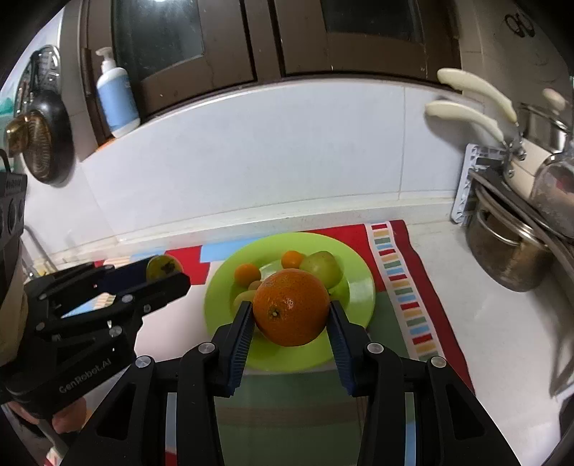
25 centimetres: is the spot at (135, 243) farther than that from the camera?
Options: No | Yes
Yes

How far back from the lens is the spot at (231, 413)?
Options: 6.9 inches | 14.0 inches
6.9 inches

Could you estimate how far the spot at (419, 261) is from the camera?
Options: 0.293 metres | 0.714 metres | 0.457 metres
0.293 metres

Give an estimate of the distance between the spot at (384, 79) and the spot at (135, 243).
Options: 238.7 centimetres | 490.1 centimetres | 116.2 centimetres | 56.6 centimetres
56.6 centimetres

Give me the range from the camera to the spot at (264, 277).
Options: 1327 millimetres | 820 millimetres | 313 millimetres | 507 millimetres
313 millimetres

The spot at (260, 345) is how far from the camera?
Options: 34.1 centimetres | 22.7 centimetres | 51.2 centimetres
22.7 centimetres

